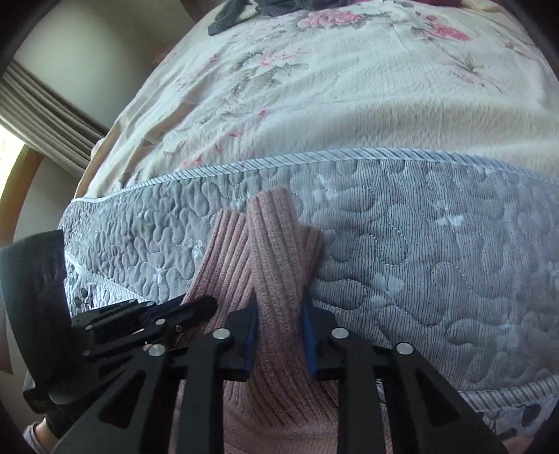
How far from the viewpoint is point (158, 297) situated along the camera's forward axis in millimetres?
200

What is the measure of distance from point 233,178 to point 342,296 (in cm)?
14.3

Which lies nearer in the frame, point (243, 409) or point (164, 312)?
point (243, 409)

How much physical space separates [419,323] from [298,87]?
0.869 feet

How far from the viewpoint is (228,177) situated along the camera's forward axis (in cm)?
19.9

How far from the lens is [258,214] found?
123 mm

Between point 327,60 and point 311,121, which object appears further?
point 327,60

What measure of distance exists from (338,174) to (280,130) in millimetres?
67

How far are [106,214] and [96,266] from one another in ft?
0.284

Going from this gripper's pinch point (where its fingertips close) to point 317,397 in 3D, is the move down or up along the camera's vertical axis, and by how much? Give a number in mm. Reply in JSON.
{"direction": "down", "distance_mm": 51}

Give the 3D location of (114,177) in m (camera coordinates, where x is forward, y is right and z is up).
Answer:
(0.340, -0.350, 0.128)

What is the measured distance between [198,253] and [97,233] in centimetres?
22.8

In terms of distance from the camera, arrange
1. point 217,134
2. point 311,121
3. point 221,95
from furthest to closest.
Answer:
point 221,95
point 217,134
point 311,121

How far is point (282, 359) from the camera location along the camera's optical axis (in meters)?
0.100

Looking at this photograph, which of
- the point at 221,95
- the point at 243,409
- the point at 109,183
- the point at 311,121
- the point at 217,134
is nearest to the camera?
the point at 243,409

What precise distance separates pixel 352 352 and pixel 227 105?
316 millimetres

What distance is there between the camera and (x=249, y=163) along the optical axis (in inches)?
7.41

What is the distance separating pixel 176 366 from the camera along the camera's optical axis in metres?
0.063

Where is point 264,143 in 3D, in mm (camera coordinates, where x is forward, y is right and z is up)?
(181, -14, 85)

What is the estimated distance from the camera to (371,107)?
14.0 centimetres

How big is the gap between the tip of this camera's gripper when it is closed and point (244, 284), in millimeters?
36

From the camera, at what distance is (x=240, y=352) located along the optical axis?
2.89 inches

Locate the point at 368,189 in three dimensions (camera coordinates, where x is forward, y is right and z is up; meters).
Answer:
(0.139, 0.062, 0.034)

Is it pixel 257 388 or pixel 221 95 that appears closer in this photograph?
pixel 257 388

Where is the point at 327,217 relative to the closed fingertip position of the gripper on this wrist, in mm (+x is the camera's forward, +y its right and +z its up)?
(20, 32, 51)

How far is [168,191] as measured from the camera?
225 millimetres

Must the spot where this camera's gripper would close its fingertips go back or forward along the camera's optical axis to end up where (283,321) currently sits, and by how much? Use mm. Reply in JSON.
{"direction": "back", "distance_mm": 26}
